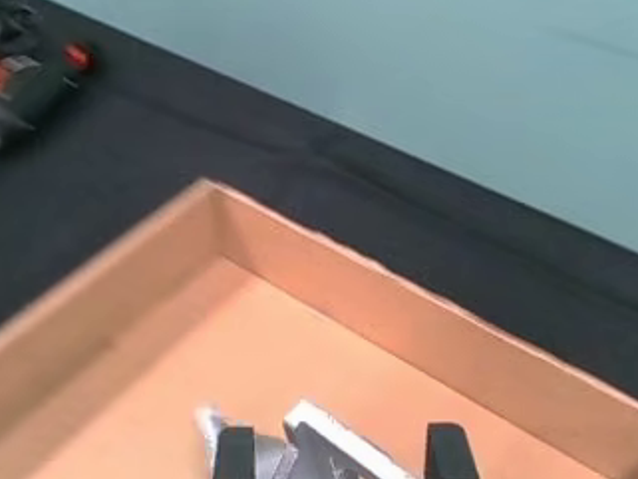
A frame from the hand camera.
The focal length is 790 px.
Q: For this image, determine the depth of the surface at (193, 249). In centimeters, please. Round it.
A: 33
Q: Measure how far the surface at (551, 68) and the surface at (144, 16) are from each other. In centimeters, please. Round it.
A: 49
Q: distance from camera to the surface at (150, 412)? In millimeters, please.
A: 291
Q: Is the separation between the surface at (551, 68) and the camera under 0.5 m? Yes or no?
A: no
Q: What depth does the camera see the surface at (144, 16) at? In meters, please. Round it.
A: 0.90
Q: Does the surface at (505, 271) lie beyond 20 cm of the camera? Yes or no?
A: yes
